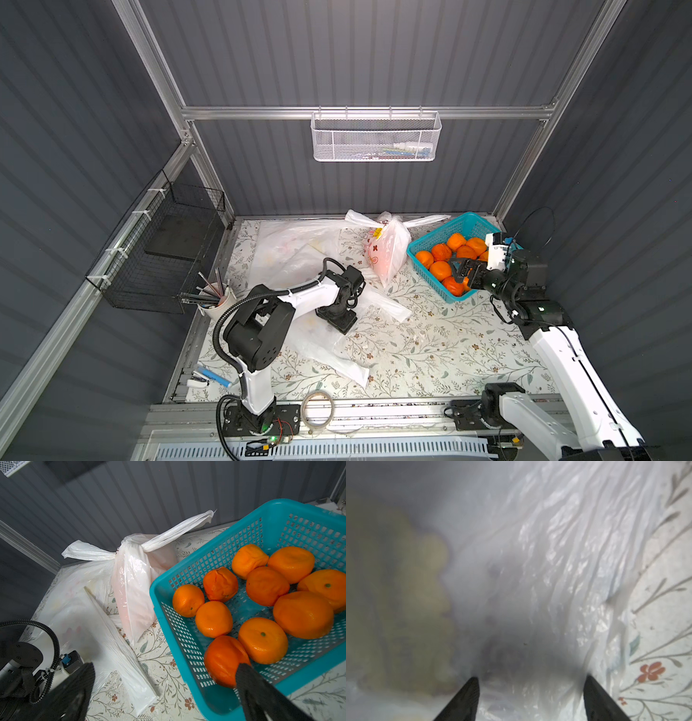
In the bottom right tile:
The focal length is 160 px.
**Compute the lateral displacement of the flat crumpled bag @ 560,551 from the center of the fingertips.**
right: 0.5 inches

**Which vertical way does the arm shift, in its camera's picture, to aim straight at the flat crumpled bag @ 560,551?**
up

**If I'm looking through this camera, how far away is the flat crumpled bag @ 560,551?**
2.5 inches

